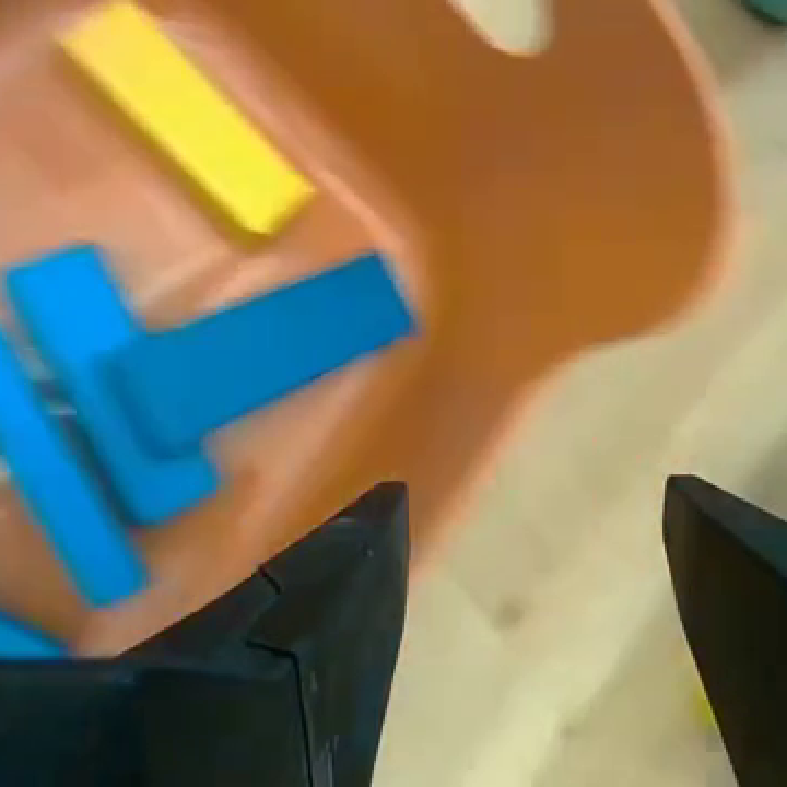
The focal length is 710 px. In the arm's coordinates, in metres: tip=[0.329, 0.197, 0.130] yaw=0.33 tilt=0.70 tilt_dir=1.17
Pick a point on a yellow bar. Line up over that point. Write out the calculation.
Yellow bar: pixel (189, 121)
Spot straight below the gripper: (300, 516)
Error right in the picture ~ -0.042 m
Error up in the picture ~ 0.113 m
Picture right, in the arm's axes = (cos(yaw), sin(yaw)) = (cos(0.33), sin(0.33)) = (0.946, 0.324)
Picture up, in the arm's axes = (-sin(yaw), cos(yaw)) = (-0.324, 0.946)
Move = error right * picture right + error up * picture up = -0.042 * (0.946, 0.324) + 0.113 * (-0.324, 0.946) = (-0.076, 0.093) m
Goal = tip + move = (0.329, 0.197) + (-0.076, 0.093) = (0.253, 0.290) m
Length of the move = sqrt((-0.076)**2 + 0.093**2) = 0.120 m
Lined up to begin with (within 0.02 m)? 0.120 >= 0.02, so no
